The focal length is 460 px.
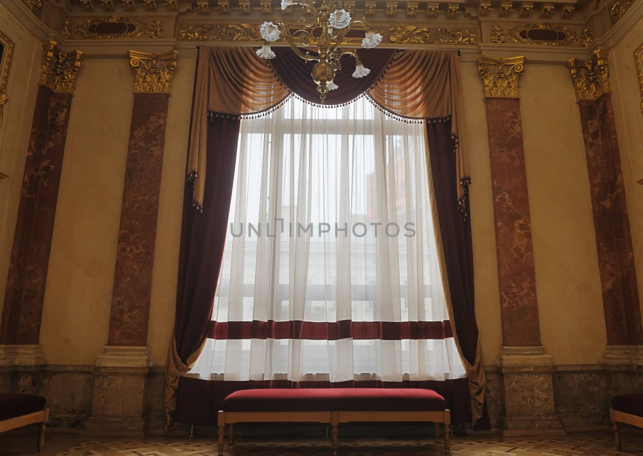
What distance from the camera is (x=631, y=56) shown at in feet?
15.7

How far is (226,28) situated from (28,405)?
4.25 m

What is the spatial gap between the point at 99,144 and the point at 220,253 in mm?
1844

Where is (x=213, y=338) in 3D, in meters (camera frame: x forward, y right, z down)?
(4.57, -1.07, 1.10)

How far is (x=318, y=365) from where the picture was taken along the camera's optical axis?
15.0ft

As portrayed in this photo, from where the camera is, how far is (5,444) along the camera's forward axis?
154 inches

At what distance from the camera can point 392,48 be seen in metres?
5.28

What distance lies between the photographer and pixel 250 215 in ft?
15.9

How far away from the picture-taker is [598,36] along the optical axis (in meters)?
5.21

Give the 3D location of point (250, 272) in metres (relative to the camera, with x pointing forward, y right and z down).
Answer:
(4.74, -0.73, 0.46)

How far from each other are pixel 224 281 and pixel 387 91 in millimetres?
2681

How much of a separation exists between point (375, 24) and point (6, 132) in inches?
160

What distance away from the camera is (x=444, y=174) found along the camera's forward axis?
16.0ft

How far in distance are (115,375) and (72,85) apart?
3.16 meters

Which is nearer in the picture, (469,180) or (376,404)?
(376,404)

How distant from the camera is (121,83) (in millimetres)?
5164

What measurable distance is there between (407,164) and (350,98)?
941 mm

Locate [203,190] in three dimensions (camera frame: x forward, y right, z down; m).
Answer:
(4.75, -1.21, -0.39)

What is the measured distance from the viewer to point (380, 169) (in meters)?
4.94

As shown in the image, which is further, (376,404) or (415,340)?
(415,340)
